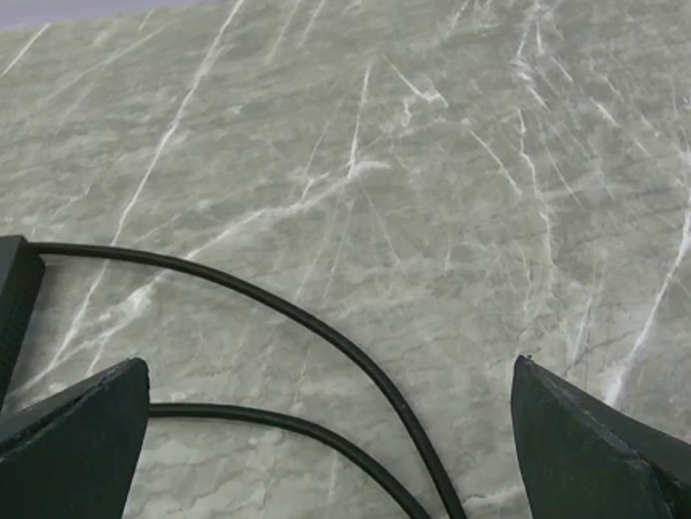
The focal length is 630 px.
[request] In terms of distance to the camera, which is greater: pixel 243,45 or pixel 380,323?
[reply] pixel 243,45
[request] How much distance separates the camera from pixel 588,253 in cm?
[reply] 30.1
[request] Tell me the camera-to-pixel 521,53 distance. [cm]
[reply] 40.1
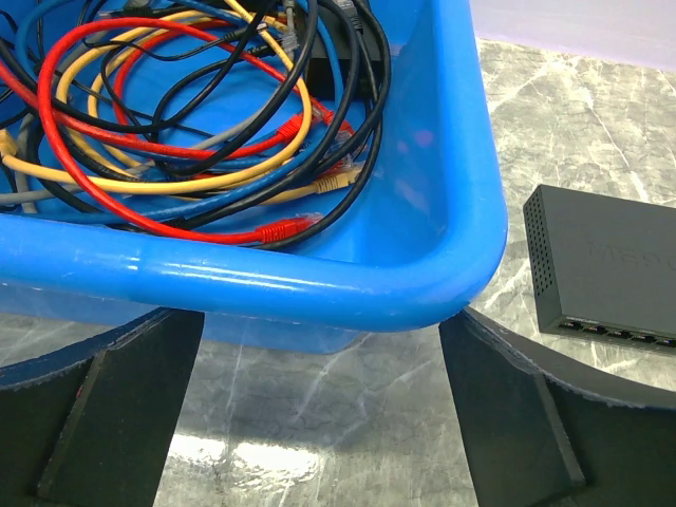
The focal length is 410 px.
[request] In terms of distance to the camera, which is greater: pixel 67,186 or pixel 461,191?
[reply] pixel 67,186
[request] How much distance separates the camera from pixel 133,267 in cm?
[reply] 11.0
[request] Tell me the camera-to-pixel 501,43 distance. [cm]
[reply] 42.3
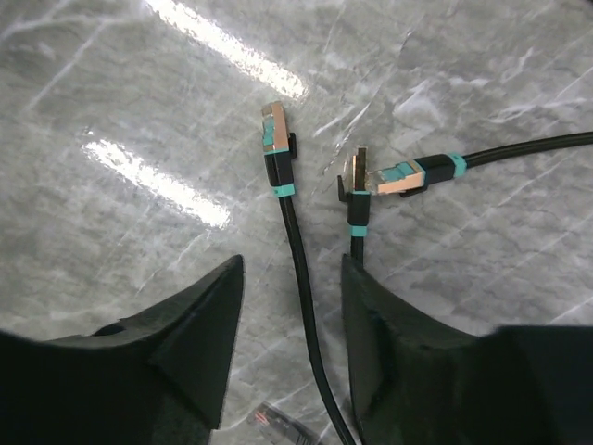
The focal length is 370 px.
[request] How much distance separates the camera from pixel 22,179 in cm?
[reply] 18.5
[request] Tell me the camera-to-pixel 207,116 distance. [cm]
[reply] 17.8
